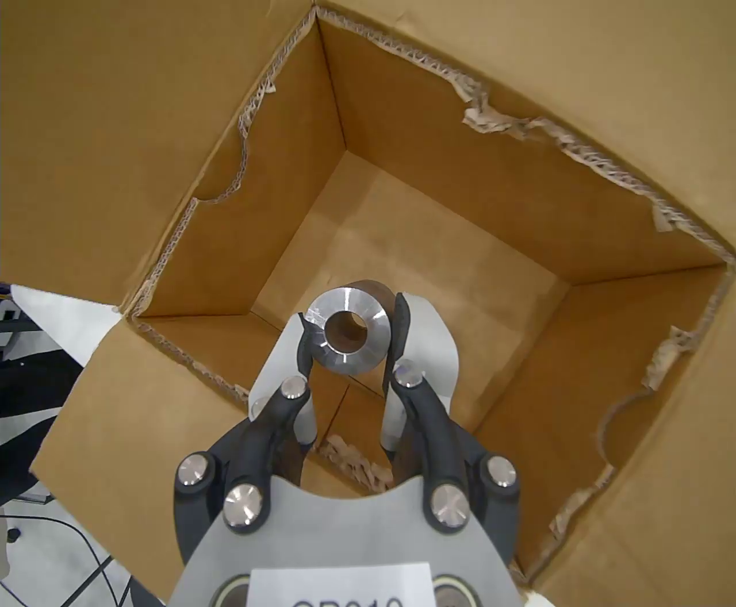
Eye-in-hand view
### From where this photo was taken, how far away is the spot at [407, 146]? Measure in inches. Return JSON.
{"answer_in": 9.7}

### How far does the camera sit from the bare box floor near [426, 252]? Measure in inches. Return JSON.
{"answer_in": 12.3}

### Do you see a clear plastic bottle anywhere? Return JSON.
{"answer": false}

